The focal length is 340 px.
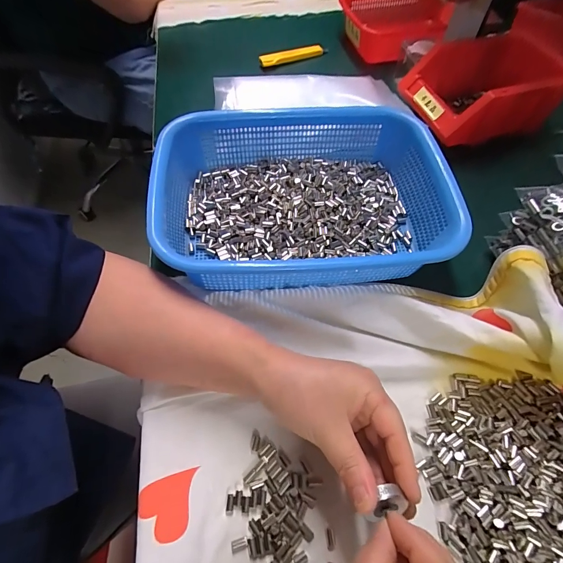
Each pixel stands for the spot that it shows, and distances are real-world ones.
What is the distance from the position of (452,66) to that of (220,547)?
0.58 metres

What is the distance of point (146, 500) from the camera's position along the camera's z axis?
252 mm

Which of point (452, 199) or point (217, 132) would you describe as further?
point (217, 132)

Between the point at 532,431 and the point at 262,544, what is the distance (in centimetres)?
23.0

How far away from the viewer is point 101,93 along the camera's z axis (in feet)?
2.92

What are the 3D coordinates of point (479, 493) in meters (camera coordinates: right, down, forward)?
(0.150, 0.161, 0.254)

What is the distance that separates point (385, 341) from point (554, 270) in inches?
6.15

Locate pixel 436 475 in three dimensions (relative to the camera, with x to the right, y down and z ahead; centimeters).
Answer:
(12.2, 15.3, 26.4)

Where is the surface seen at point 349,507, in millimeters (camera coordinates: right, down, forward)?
(51, 170, 251)

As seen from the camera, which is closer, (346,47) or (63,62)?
(346,47)

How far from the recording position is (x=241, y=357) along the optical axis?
24.2cm

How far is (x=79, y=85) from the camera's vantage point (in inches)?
34.56

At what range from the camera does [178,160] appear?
0.38 meters

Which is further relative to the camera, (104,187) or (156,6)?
(104,187)

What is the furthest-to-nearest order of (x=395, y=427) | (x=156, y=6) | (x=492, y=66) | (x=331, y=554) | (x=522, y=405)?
1. (x=156, y=6)
2. (x=492, y=66)
3. (x=522, y=405)
4. (x=331, y=554)
5. (x=395, y=427)

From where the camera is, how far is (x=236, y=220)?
36.3 cm

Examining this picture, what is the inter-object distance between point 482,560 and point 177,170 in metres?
0.43

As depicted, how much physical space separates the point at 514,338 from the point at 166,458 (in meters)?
0.29

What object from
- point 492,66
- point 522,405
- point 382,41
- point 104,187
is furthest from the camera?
point 104,187

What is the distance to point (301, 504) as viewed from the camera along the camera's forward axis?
9.99 inches

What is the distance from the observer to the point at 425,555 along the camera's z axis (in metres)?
0.17

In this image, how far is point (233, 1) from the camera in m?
0.64

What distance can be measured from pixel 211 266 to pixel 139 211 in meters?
1.15
